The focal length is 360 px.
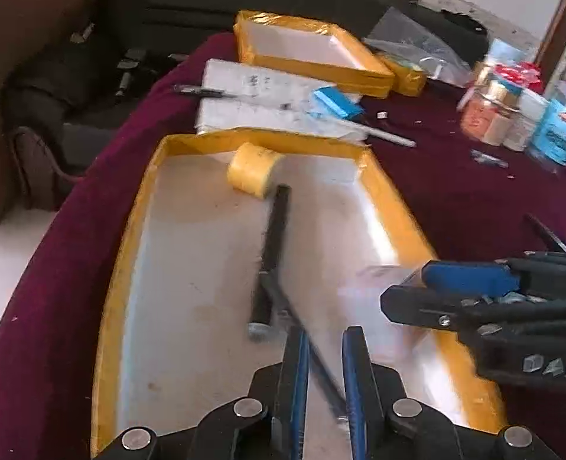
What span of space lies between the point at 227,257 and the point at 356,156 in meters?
0.154

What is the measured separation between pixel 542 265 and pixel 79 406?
25.6cm

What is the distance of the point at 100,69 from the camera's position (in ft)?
3.674

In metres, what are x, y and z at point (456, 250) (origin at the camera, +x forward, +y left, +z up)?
(0.308, -0.159, -0.018)

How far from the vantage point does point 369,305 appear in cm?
19.1

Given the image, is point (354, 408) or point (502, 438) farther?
point (354, 408)

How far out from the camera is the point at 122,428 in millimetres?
144

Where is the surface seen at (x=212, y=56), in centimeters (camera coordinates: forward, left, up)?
(53.2, 11.9, 27.8)

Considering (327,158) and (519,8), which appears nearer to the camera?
(327,158)

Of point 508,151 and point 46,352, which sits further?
point 508,151

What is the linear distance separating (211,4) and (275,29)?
846 mm

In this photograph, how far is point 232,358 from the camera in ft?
0.624

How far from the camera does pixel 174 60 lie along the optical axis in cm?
118.3

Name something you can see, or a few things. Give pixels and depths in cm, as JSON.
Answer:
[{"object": "thin dark rod", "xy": [324, 369], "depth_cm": 18.8}]

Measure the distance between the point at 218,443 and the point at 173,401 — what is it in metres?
0.116

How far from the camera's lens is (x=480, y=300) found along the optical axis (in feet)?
0.448

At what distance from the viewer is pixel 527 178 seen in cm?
47.4

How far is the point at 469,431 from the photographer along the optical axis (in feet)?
0.217
